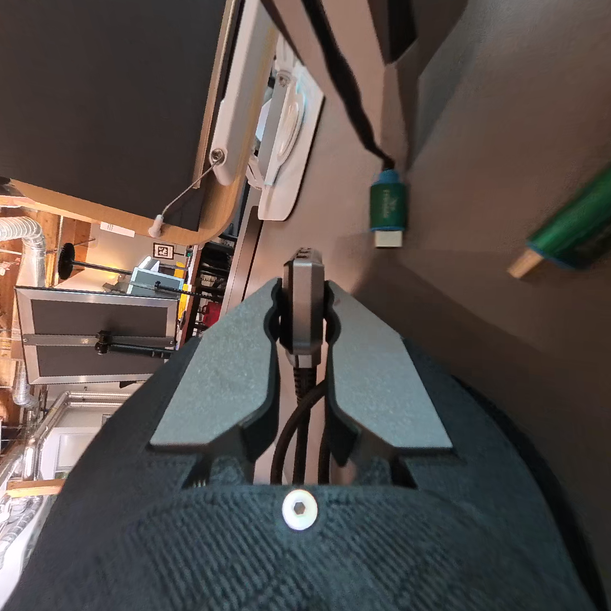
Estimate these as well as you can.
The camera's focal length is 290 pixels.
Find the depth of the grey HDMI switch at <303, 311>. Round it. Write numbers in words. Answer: Four inches
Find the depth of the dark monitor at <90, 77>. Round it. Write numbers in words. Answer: Ten inches
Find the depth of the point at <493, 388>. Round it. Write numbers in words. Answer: Four inches
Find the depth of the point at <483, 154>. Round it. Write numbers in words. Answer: Five inches
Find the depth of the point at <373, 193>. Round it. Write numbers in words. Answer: Six inches
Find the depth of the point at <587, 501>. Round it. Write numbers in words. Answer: Three inches
